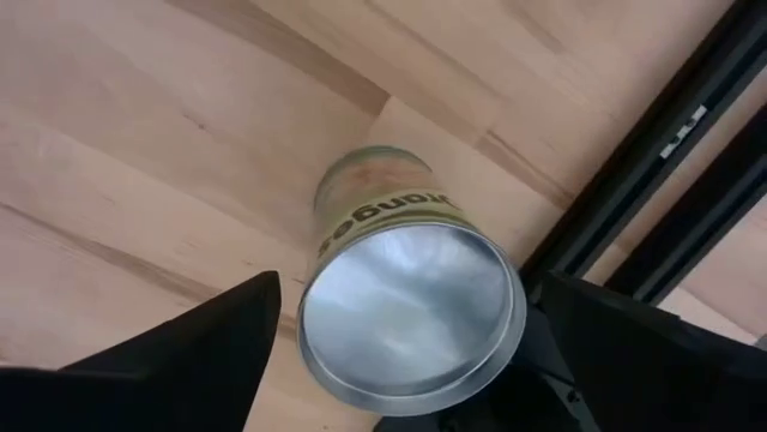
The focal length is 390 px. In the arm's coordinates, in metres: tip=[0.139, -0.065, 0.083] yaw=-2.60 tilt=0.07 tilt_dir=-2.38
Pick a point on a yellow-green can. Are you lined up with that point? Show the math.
Yellow-green can: at (408, 301)
Spot straight below the gripper: (413, 268)
Offset right in the image ≈ -0.001 m
Offset up in the image ≈ -0.012 m
Image right, in the arm's axes = (cos(yaw), sin(yaw)) = (cos(-2.60), sin(-2.60)) = (-0.857, -0.516)
Image up, in the arm's axes = (-sin(yaw), cos(yaw)) = (0.516, -0.857)
Move = offset right × image right + offset up × image up = -0.001 × (-0.857, -0.516) + (-0.012) × (0.516, -0.857) = (-0.005, 0.011) m
New position = tip + move = (0.139, -0.065) + (-0.005, 0.011) = (0.134, -0.054) m
Distance to move = √((-0.005)² + 0.011²) = 0.012 m
Lined up (within 0.02 m)? 0.012 < 0.02, so yes
